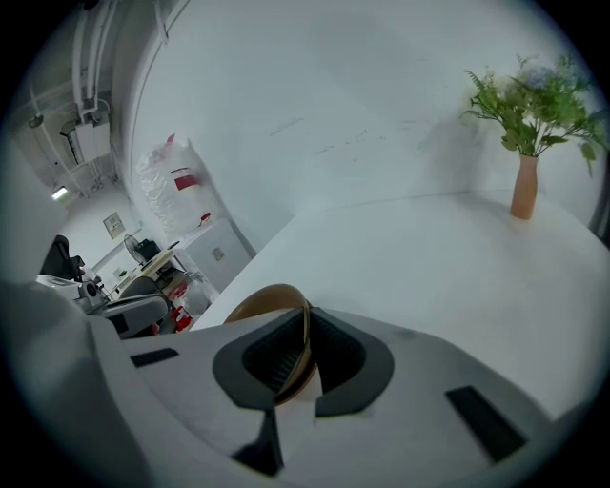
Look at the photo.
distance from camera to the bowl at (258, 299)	149 millimeters.
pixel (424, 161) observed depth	295 millimeters.
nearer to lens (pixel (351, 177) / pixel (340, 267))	Pixel (340, 267).
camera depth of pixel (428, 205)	300 millimeters.
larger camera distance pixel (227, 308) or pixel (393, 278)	Pixel (227, 308).
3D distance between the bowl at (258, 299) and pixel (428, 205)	424 millimeters.
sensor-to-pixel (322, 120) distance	340 millimeters.
